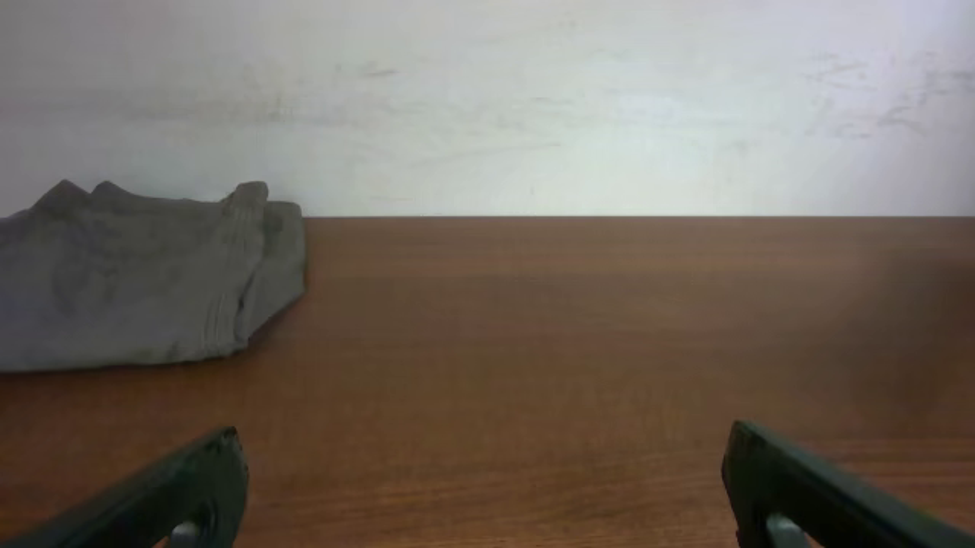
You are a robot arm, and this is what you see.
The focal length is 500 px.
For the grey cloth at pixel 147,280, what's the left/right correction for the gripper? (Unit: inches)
That's 11.4 in left.

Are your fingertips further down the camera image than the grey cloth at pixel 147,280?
Yes.

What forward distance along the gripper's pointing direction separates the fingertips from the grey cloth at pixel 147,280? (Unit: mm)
Approximately 300 mm.

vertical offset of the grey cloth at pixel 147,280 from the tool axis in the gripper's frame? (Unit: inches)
You'd move 4.5 in down.

